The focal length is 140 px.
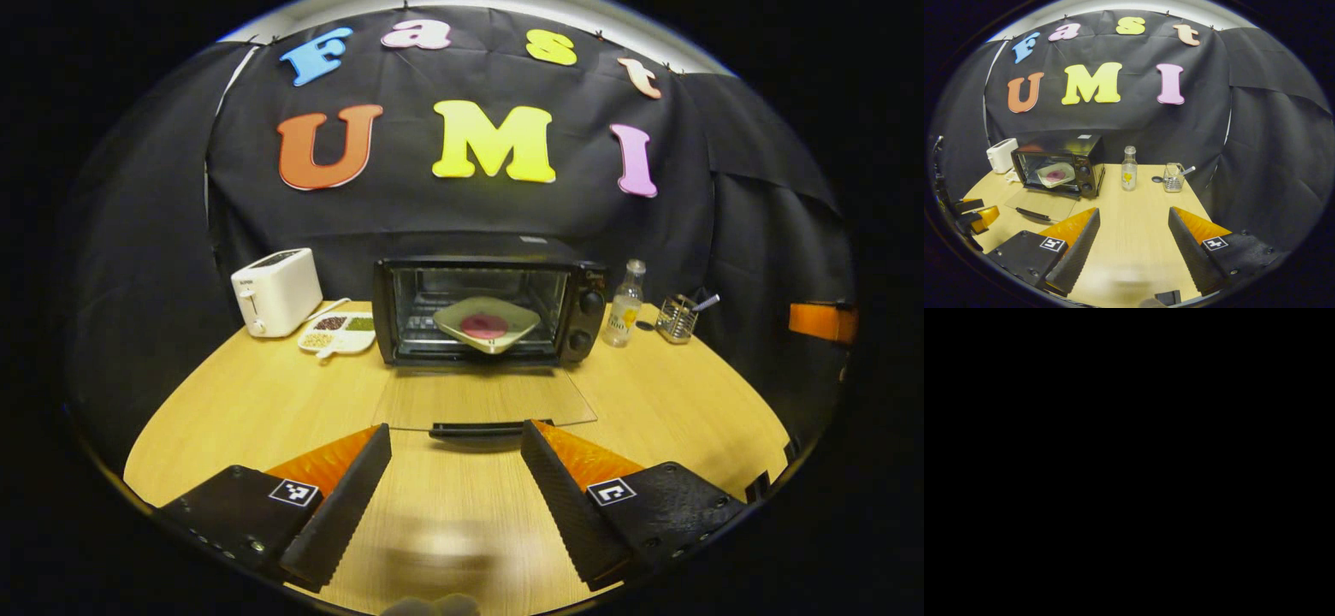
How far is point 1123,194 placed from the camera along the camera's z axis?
503mm

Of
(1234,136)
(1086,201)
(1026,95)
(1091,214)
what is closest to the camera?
(1091,214)

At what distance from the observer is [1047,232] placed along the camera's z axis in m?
0.080

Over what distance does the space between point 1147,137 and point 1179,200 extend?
0.467 m

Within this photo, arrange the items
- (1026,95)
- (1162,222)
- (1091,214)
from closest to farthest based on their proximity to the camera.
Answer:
(1091,214)
(1162,222)
(1026,95)

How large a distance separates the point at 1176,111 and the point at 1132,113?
0.259 meters

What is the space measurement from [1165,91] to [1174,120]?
0.664 ft

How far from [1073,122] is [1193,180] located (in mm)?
943

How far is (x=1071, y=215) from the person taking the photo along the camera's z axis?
0.372 m

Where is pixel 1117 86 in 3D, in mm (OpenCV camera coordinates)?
(-70, -437, 694)

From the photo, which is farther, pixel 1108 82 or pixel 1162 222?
pixel 1108 82

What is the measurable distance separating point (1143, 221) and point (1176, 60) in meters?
0.956

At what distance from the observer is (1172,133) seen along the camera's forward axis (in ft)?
2.594

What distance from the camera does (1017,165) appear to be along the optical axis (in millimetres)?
408

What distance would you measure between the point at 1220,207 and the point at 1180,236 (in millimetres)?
1008

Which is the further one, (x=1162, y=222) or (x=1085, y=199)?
(x=1085, y=199)

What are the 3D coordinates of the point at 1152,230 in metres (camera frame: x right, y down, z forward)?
(0.067, 0.251, 0.333)

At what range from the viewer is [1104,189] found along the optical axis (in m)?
0.522

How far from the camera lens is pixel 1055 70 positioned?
61.4cm

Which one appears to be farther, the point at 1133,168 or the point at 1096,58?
the point at 1096,58

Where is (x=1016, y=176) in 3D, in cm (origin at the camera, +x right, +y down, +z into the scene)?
(-57.5, 12.6, 50.6)

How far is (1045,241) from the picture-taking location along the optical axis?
0.060 meters

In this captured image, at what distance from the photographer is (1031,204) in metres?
0.384
